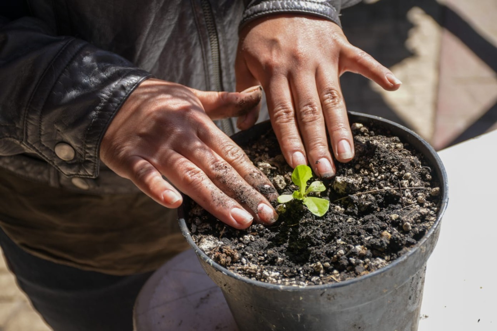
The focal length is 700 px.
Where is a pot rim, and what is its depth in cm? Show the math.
Pixel: (358, 278)
Endpoints: (219, 270), (447, 182)
Apparent span = √((447 − 219)² + (270 − 182)²) = 244 px
True span ≈ 26.0 cm
Distance from the camera = focal length × true span ÷ apparent span = 700 × 26.0 ÷ 244 = 74.6 cm
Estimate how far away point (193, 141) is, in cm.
85.2
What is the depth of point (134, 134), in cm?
86.0
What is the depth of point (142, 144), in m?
0.852
